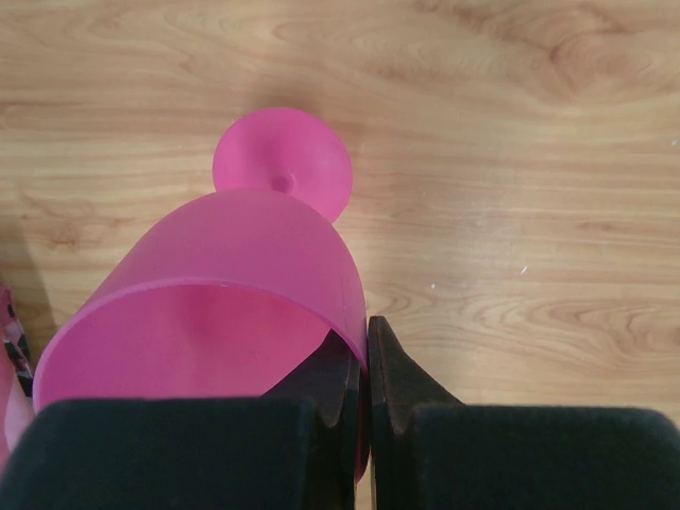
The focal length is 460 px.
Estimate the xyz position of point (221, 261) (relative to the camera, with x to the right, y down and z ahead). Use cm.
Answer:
(-2.5, 0.1, 10.1)

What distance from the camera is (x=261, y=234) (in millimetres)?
116

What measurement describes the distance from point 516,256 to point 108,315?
0.259 m

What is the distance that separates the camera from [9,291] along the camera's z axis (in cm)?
31.7

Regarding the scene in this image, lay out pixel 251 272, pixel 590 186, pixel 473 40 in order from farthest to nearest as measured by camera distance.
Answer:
pixel 590 186 > pixel 473 40 > pixel 251 272

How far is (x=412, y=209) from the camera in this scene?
0.301 metres

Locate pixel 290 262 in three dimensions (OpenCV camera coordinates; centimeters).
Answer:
(-1.2, 0.2, 11.0)

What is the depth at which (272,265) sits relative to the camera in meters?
0.105

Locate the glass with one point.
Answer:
[227, 288]

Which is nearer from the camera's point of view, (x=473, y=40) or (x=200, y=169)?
(x=473, y=40)

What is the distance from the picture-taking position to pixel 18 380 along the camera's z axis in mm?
308

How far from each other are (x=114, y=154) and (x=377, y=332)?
9.76 inches

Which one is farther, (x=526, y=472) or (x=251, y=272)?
(x=251, y=272)

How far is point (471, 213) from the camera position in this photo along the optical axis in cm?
30.0

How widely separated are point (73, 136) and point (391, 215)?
20.5cm

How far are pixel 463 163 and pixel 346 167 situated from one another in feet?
0.276

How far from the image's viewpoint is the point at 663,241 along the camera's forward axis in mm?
303

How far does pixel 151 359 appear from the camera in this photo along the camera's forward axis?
140 mm
